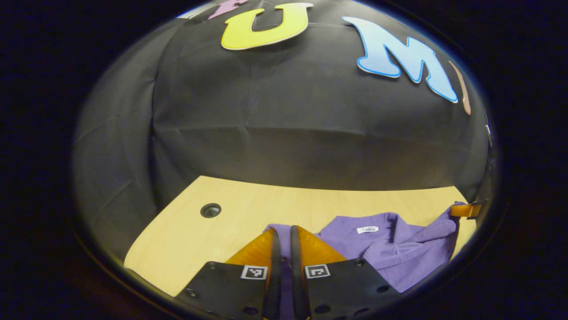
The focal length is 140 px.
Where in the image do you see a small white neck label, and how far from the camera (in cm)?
(367, 229), 25.9 cm

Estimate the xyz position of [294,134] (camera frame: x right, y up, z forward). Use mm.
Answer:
(28, 87, 373)

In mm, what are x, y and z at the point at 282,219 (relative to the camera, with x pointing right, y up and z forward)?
(-3, -150, 310)

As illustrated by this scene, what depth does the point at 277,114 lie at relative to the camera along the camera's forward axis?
0.357 metres

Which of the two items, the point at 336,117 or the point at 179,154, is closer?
the point at 336,117

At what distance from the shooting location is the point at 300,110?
339 mm

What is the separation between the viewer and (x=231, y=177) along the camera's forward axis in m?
0.501

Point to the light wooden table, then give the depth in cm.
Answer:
[186,235], 22.9 cm

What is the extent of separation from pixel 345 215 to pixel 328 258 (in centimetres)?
27.5

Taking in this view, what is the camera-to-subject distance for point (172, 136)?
0.451 m

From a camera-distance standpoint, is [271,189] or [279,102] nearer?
[279,102]

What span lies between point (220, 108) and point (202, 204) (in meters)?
0.321

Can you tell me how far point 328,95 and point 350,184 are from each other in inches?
11.81

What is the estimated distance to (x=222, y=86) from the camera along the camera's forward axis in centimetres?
32.4

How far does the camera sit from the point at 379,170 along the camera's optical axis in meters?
0.358

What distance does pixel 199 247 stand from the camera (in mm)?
210

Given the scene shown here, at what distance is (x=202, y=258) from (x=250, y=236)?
4.90 inches

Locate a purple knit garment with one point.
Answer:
[390, 249]

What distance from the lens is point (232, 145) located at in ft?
1.424

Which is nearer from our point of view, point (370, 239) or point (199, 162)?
point (370, 239)
